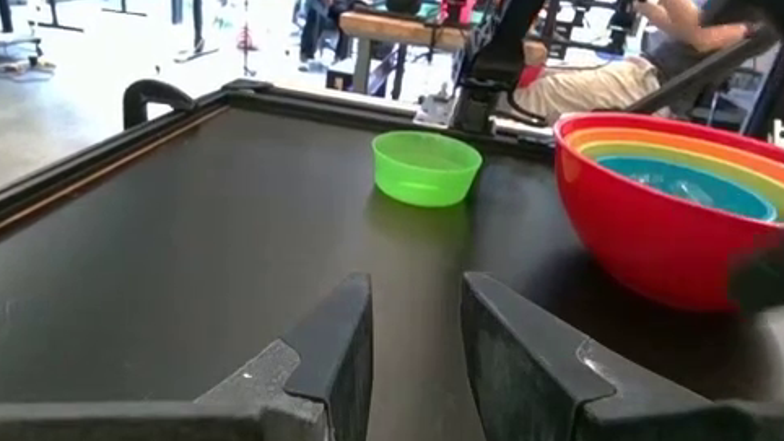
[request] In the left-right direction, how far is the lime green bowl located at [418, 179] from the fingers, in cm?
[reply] 3.9 centimetres to the right to line up with the lime green bowl located at [418, 179].
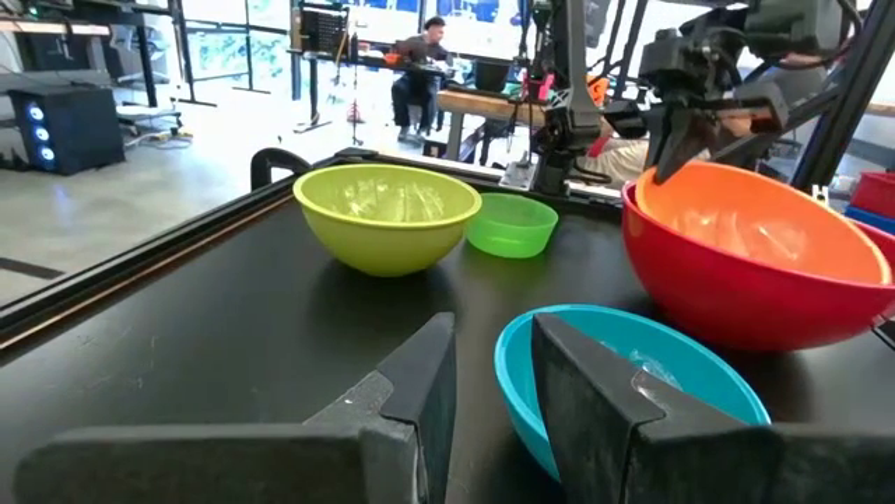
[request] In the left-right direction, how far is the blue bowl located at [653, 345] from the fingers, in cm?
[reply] 13.3 centimetres to the right to line up with the blue bowl located at [653, 345].
